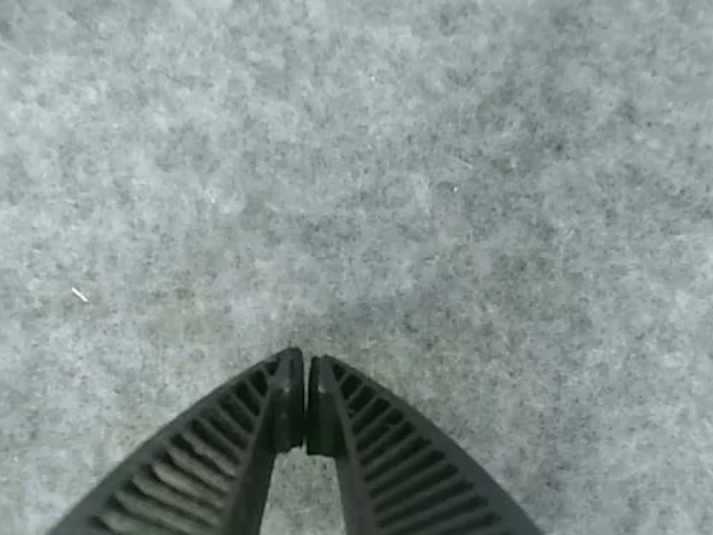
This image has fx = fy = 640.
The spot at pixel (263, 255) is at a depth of 14 cm.
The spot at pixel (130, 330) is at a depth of 14 cm.
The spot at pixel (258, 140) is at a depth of 14 cm.
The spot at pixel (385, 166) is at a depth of 15 cm.
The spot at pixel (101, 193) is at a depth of 14 cm.
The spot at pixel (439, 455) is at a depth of 10 cm.
